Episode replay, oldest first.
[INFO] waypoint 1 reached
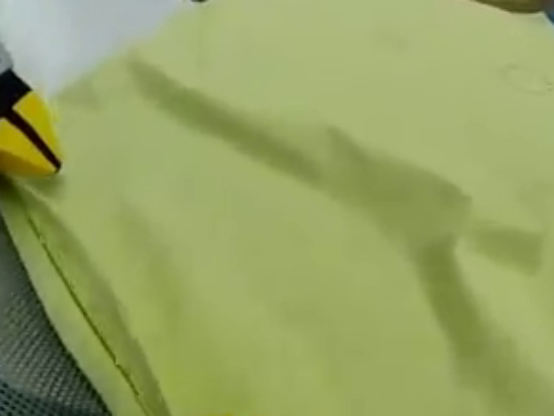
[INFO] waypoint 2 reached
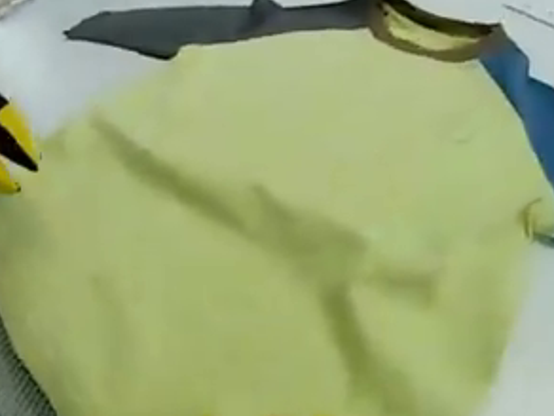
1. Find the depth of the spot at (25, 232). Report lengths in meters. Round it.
about 0.24m
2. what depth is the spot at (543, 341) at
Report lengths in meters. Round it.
about 0.15m
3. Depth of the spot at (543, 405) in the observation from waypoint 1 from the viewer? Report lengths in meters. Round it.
about 0.10m
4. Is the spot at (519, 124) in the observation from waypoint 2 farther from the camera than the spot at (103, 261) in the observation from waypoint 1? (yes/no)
yes
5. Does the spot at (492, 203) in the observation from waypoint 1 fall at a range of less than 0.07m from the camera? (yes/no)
no
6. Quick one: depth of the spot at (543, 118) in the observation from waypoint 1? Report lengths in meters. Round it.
about 0.18m
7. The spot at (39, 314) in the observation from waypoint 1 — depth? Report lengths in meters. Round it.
about 0.17m
